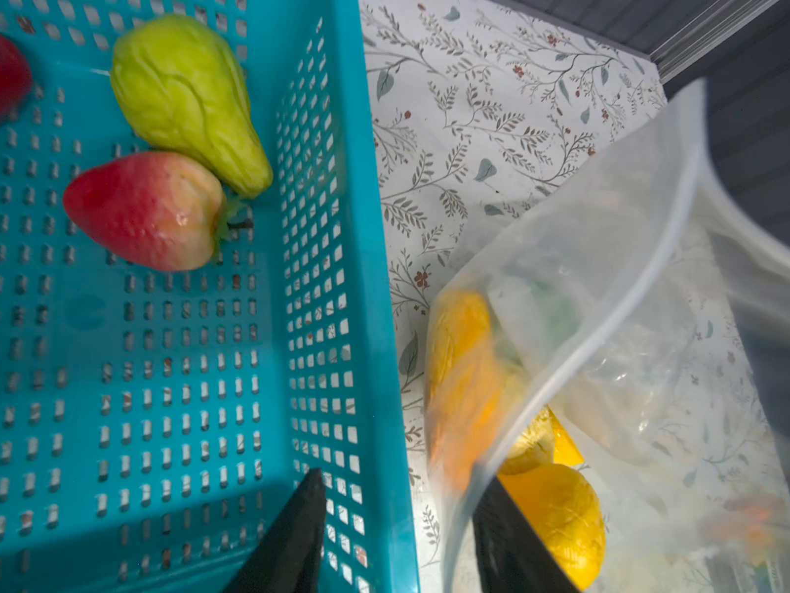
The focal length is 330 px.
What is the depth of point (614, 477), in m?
0.307
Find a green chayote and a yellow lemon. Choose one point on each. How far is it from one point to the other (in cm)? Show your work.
Green chayote: pixel (189, 98), depth ≈ 16.8 cm
Yellow lemon: pixel (558, 519), depth ≈ 16.1 cm
Difference across the image ≈ 26.7 cm
Depth difference = 16.8 - 16.1 = 0.7 cm
Total distance = sqrt(difference across the image^2 + depth difference^2) = sqrt(26.7^2 + 0.7^2) = 26.7 cm
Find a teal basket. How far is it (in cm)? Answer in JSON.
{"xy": [364, 256], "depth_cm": 13.7}
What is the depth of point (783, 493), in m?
0.408
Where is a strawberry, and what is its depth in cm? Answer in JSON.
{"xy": [147, 210], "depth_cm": 15.7}
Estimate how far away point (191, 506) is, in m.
0.180
